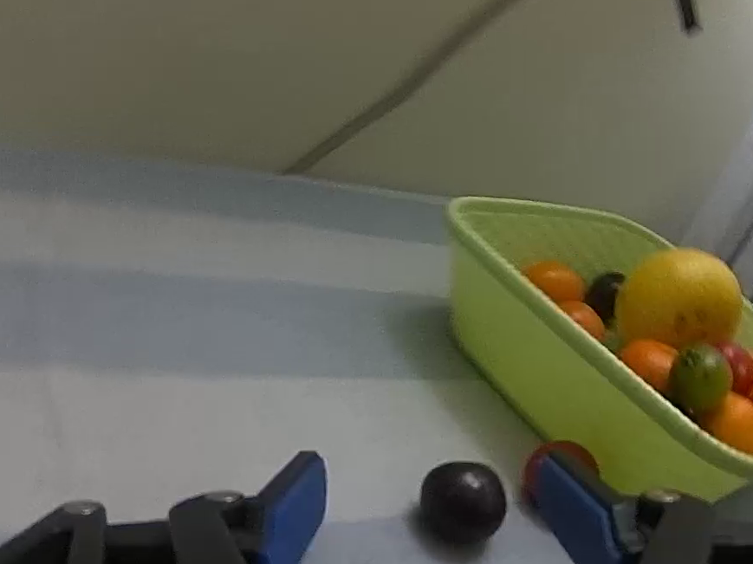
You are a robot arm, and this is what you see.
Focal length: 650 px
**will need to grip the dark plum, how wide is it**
2.7 centimeters

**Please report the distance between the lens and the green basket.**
23.5 centimeters

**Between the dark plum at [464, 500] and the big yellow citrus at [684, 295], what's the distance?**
16.7 centimeters

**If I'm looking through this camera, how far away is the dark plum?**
18.0 centimeters

